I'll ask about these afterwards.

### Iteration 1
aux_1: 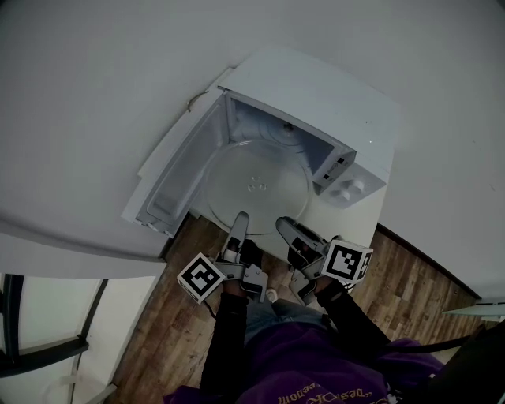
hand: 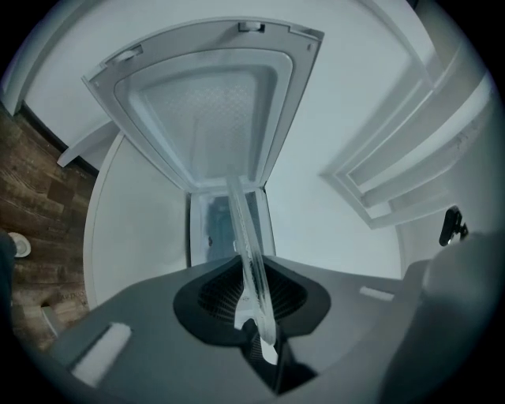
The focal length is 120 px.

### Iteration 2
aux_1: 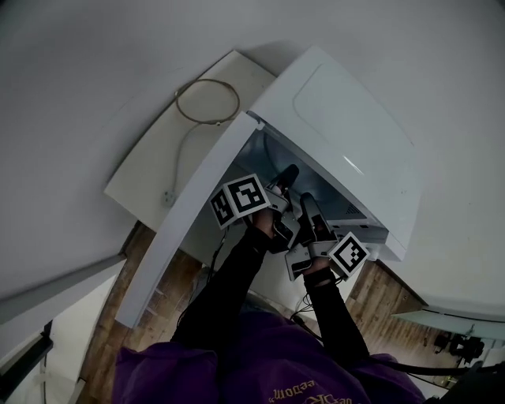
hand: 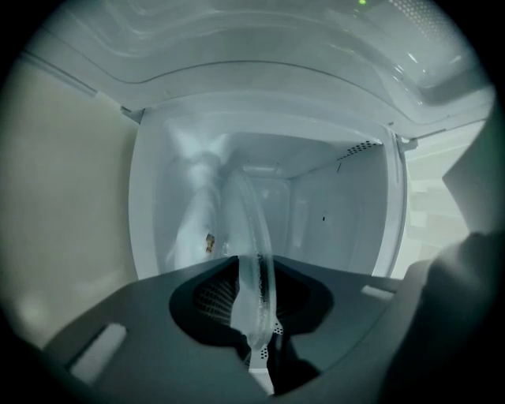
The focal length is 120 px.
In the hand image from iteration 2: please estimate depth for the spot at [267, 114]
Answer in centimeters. 6.2 cm, roughly.
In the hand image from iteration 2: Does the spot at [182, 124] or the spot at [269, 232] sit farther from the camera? Probably the spot at [269, 232].
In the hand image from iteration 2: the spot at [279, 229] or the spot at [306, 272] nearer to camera I'd say the spot at [306, 272].
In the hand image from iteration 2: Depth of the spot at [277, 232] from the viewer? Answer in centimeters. The depth is 31.1 cm.
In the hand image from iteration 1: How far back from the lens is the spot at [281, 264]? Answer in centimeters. Somewhere near 8.7 cm.
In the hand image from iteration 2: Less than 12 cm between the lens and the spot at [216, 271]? yes
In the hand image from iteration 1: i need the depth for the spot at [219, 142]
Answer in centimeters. Looks like 18.1 cm.
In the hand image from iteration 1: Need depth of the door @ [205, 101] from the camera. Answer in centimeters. 11.4 cm or so.
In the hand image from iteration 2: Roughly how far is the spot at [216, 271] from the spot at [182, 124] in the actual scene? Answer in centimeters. 10.5 cm
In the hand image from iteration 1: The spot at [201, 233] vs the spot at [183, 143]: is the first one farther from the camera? yes
